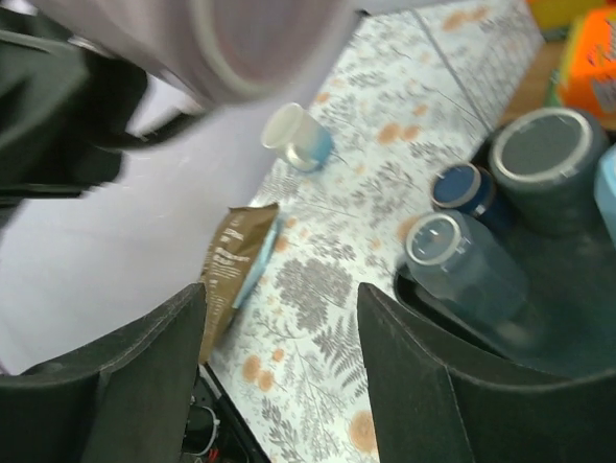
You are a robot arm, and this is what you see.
<question>How far must I push the gripper forward so the fingertips line up with the dark blue cup?</question>
<answer>About 20.4 cm.</answer>
<question>Along the gripper's pointing direction, how far is the fingertip plane from the black tray at x=563, y=333?</question>
<answer>About 8.1 cm.</answer>
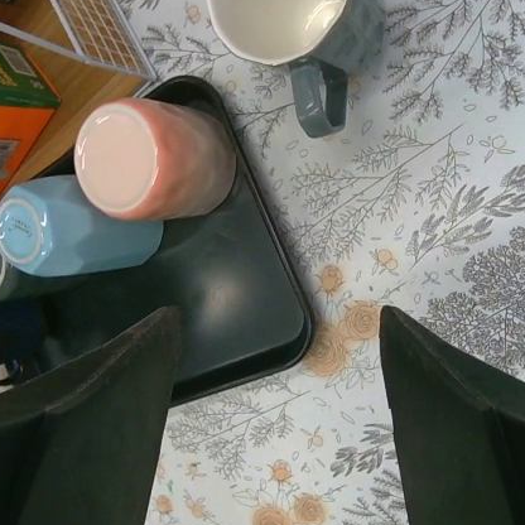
<question>How far must I push the gripper forward so the fingertips line up with the handle at x=321, y=120?</question>
<answer>About 14.2 cm.</answer>
<question>Along the gripper's pointing direction, how far is the fingertip plane from the mug at x=300, y=6?</question>
<answer>About 27.0 cm.</answer>
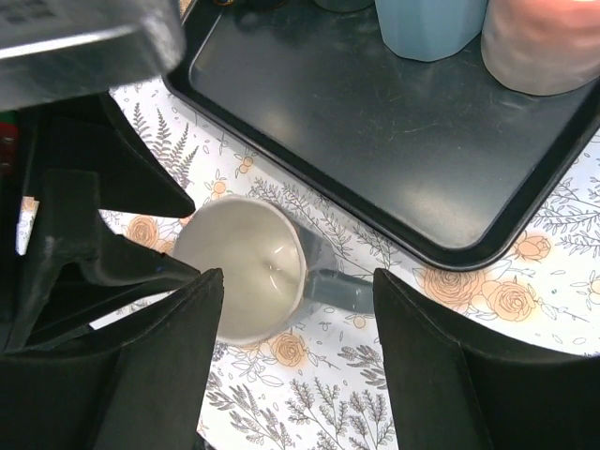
<question>How far must I push the gripper forward so the fingertips line up with the mug at x=277, y=264?</question>
<answer>About 8.1 cm.</answer>
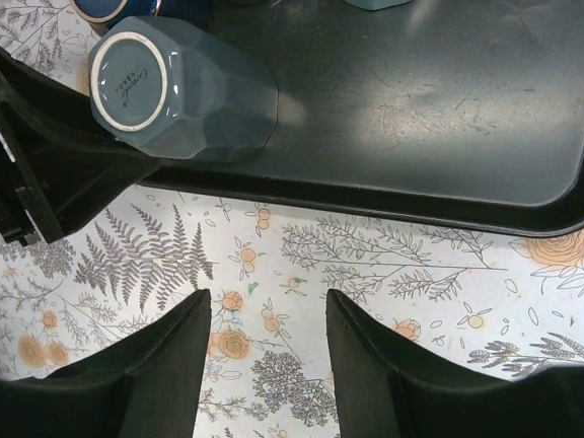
<question>How far must I push the gripper forward so the fingertips line up with the black tray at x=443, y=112?</question>
<answer>About 14.7 cm.</answer>
